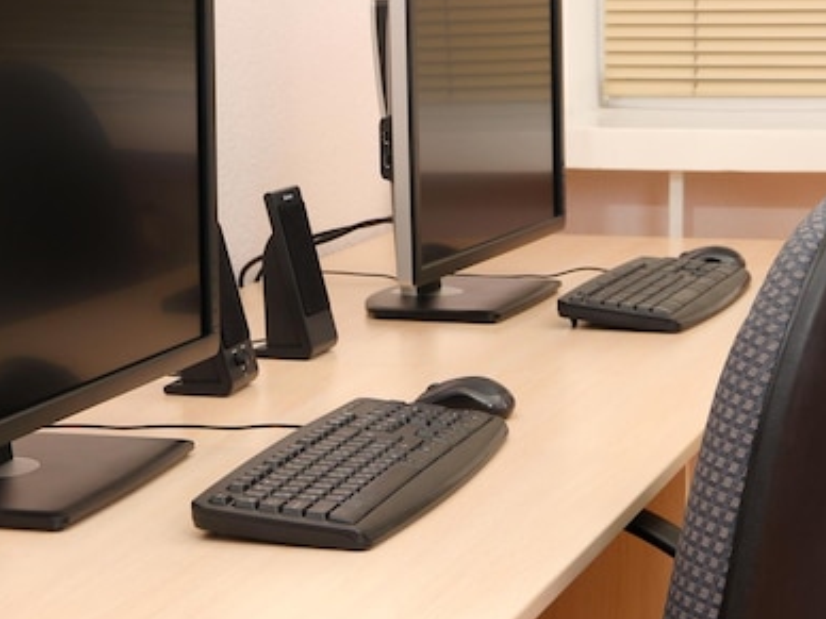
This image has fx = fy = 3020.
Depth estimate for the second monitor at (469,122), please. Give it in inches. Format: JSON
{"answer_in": 124.8}
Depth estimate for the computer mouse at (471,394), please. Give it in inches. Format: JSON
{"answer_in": 103.6}
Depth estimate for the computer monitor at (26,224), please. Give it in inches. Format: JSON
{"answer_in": 91.7}
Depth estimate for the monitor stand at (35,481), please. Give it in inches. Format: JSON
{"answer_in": 94.4}
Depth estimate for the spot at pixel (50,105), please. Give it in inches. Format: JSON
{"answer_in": 92.3}
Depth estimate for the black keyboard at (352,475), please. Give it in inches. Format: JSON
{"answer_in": 93.5}
